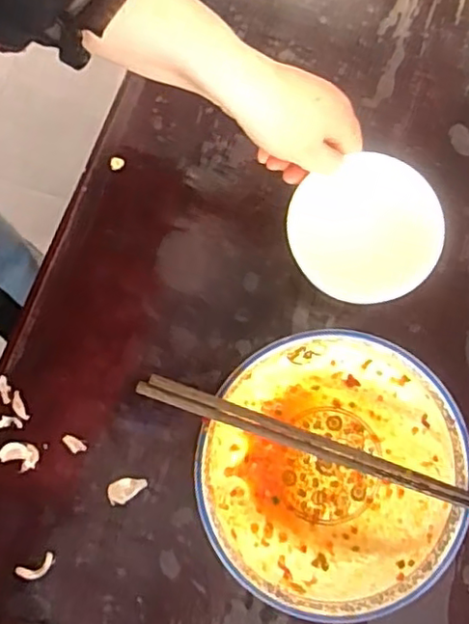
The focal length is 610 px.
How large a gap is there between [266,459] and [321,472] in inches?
1.74

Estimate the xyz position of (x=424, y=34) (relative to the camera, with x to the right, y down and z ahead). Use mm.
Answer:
(183, -268, 553)

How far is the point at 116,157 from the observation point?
545 mm

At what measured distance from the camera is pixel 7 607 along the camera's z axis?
49.9 centimetres

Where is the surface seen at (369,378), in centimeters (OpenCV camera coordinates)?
(11.0, 5.2, 49.5)

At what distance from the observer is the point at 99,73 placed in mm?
1233

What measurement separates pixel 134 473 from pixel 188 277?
0.534 feet

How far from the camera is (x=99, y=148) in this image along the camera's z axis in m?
0.551

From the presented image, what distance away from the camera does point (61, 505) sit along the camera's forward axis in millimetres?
507

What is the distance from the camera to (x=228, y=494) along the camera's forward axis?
0.486m

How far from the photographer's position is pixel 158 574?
501 millimetres

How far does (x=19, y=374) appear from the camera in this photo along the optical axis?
1.716ft

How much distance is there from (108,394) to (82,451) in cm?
4.7

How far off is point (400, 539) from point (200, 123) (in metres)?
0.385

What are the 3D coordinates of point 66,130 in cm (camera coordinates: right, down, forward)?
(-34.9, -38.5, 129.5)

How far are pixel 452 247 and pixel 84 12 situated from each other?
1.144ft

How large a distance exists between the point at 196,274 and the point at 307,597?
0.857 feet

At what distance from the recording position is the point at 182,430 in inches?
20.32
